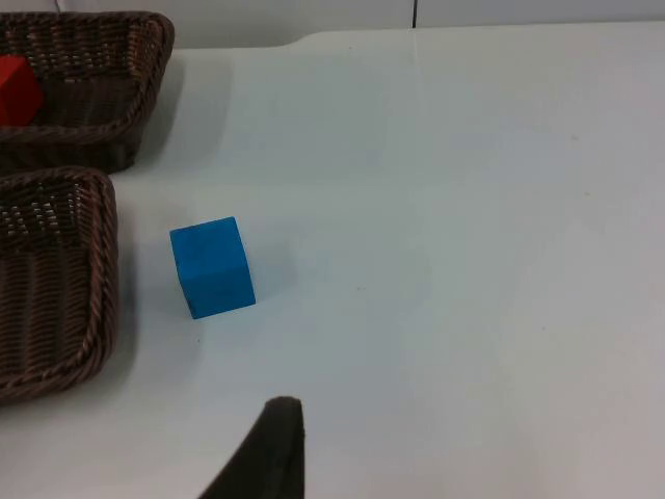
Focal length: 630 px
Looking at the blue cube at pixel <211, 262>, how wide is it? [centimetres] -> About 4.8 cm across.
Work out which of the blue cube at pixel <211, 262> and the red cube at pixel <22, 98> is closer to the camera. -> The blue cube is nearer.
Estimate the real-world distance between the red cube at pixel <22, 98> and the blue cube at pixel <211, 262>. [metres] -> approx 0.285 m
